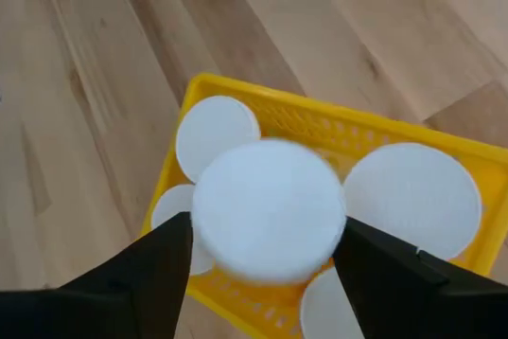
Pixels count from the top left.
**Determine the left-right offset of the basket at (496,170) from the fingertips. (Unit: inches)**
3.3 inches to the right.

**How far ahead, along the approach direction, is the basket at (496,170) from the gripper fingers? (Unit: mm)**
7 millimetres.

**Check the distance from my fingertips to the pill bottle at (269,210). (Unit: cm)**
2.2 centimetres.

